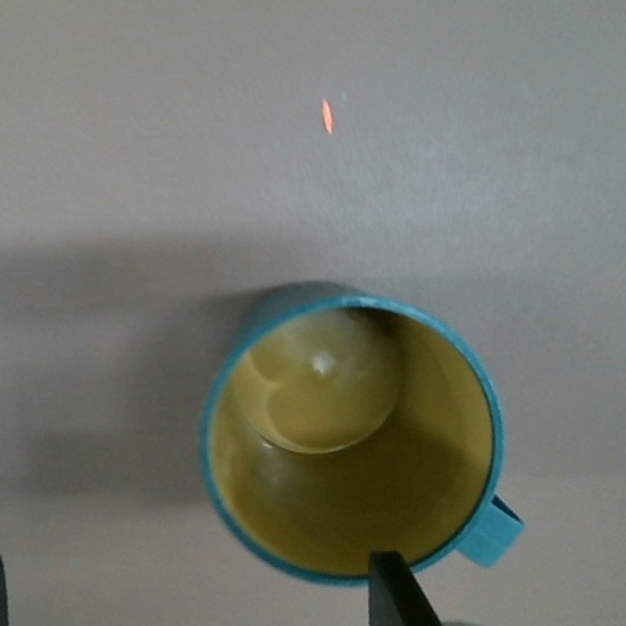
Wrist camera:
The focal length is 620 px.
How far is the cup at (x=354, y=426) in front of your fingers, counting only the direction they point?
96 mm
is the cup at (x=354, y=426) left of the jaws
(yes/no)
no
